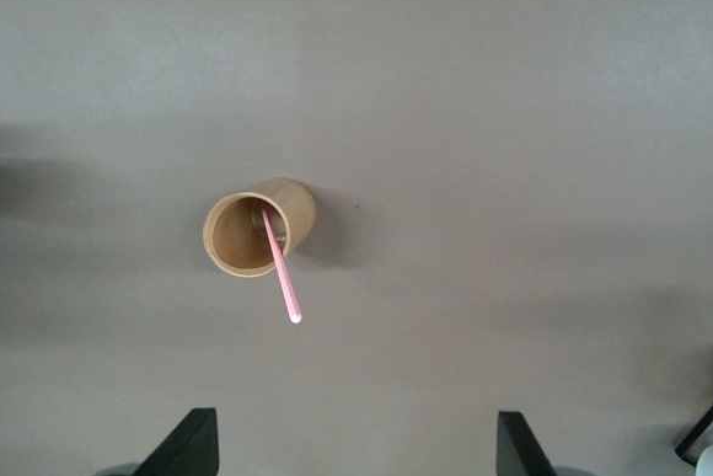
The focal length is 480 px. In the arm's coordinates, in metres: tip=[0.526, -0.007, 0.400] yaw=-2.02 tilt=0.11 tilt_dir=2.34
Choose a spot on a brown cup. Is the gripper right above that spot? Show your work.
Brown cup: at (234, 229)
Where the gripper would land: (394, 224)
Offset right in the image ≈ -0.163 m
Offset up in the image ≈ 0.009 m
Image right, in the arm's axes = (cos(yaw), sin(yaw)) = (cos(-2.02), sin(-2.02)) = (-0.434, -0.901)
Image up, in the arm's axes = (-sin(yaw), cos(yaw)) = (0.901, -0.434)
Move = offset right × image right + offset up × image up = -0.163 × (-0.434, -0.901) + 0.009 × (0.901, -0.434) = (0.079, 0.143) m
Target = tip + move = (0.526, -0.007) + (0.079, 0.143) = (0.605, 0.136) m
Distance to move = √(0.079² + 0.143²) = 0.163 m
Lined up (within 0.02 m)? 0.163 ≥ 0.02, so no
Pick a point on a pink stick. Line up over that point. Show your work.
Pink stick: at (290, 301)
Where the gripper would land: (394, 224)
Offset right in the image ≈ -0.086 m
Offset up in the image ≈ -0.039 m
Image right, in the arm's axes = (cos(yaw), sin(yaw)) = (cos(-2.02), sin(-2.02)) = (-0.434, -0.901)
Image up, in the arm's axes = (-sin(yaw), cos(yaw)) = (0.901, -0.434)
Move = offset right × image right + offset up × image up = -0.086 × (-0.434, -0.901) + (-0.039) × (0.901, -0.434) = (0.002, 0.094) m
Target = tip + move = (0.526, -0.007) + (0.002, 0.094) = (0.528, 0.087) m
Distance to move = √(0.002² + 0.094²) = 0.094 m
Already lined up (within 0.02 m)? 0.094 ≥ 0.02, so no
